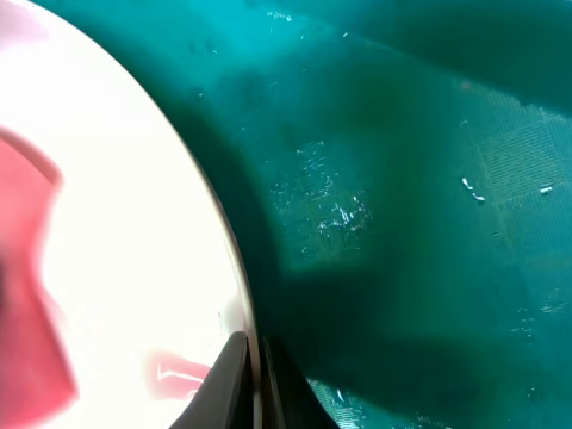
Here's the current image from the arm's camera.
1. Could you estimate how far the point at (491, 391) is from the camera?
8.9 centimeters
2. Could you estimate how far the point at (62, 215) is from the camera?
10.8 centimeters
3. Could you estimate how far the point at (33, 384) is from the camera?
11.7 centimeters
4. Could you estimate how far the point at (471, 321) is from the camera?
8.8 centimeters
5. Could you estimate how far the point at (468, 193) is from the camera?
8.5 centimeters
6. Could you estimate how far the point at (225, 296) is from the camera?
9.7 centimeters
